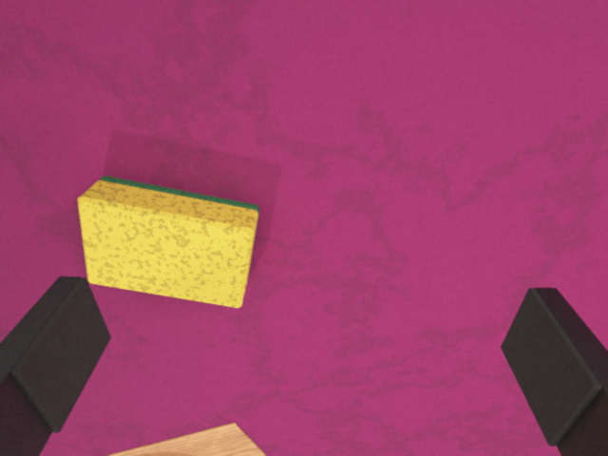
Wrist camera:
### aim check on the sponge, tolerance 4.7 cm
Return JSON.
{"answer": false}

### aim check on point column 241, row 168, tolerance 2 cm
Return JSON.
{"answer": false}

### How far ahead along the tool axis is the sponge from the TCP, in cm? Return JSON.
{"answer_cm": 10.9}

### Point column 182, row 399 left of the gripper? Return JSON.
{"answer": true}

### Point column 477, row 162 on the left side of the tool? Return JSON.
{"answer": false}

